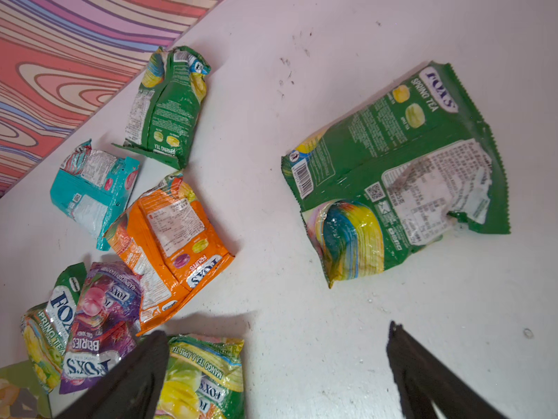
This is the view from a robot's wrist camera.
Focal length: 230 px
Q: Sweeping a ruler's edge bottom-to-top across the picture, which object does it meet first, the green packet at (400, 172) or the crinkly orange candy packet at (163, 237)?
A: The crinkly orange candy packet.
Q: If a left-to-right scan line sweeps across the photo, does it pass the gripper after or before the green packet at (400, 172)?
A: Before.
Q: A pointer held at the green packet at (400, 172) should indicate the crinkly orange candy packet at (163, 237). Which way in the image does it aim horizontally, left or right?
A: Left.
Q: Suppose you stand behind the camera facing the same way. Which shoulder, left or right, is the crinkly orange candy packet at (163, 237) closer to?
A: Left.
